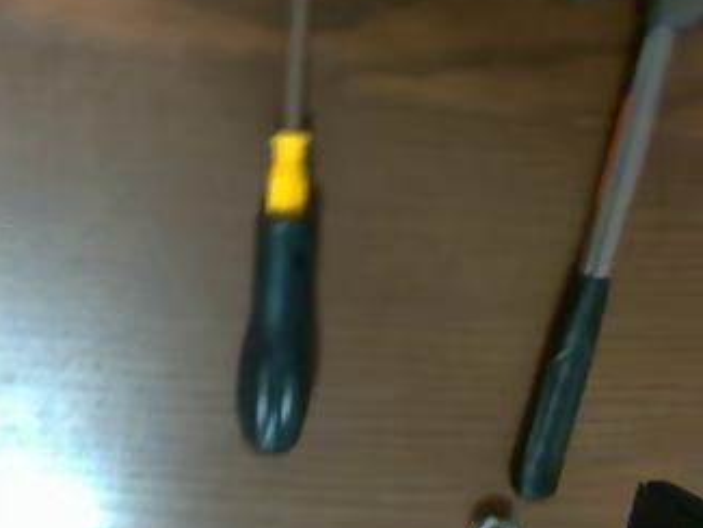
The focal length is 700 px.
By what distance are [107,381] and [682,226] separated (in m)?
0.20

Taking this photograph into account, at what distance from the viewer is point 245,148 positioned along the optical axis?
0.21 m

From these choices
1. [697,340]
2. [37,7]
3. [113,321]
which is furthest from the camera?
[697,340]

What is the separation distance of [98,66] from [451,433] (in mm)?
167

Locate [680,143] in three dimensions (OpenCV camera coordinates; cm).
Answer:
(10.8, -4.0, 24.6)

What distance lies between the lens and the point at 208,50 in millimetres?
205

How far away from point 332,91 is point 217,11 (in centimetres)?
4.1

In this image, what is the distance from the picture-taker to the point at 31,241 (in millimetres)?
204

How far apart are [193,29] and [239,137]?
0.03 meters

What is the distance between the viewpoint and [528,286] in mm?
244

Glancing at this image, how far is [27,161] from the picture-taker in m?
0.20

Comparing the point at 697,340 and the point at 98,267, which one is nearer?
the point at 98,267

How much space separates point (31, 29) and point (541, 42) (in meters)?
0.15

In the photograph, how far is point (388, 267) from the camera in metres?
0.23

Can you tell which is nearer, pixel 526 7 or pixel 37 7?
pixel 37 7

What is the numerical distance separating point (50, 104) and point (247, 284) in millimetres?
79

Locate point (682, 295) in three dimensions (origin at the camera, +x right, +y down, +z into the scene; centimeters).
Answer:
(11.5, 1.1, 25.8)

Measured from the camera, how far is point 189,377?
22.4cm

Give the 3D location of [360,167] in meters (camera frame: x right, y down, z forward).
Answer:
(0.002, -0.030, 0.222)

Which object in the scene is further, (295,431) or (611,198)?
(611,198)

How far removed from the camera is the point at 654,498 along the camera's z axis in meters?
0.09

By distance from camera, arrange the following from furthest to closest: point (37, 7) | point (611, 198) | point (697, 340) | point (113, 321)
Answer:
point (697, 340) > point (611, 198) > point (113, 321) > point (37, 7)

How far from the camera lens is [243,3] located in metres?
0.20
